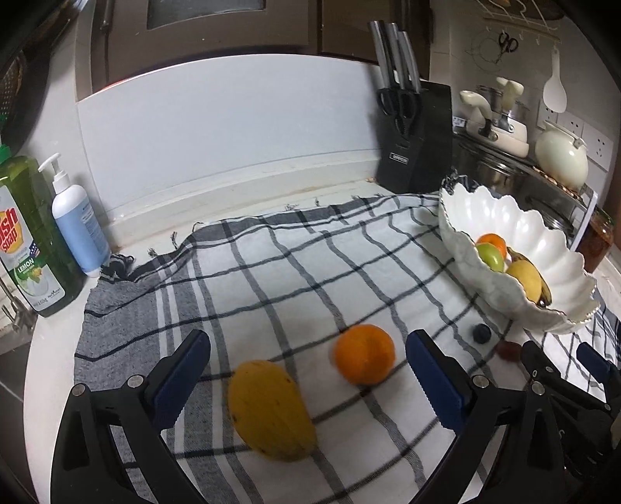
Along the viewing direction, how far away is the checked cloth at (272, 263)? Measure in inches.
10.5 inches
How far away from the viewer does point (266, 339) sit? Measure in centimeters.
19.5 centimeters
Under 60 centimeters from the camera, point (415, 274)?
Yes
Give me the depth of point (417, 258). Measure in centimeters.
27.7 centimeters
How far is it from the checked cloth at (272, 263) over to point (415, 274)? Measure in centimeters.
16.4 centimeters
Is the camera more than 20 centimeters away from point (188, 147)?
Yes
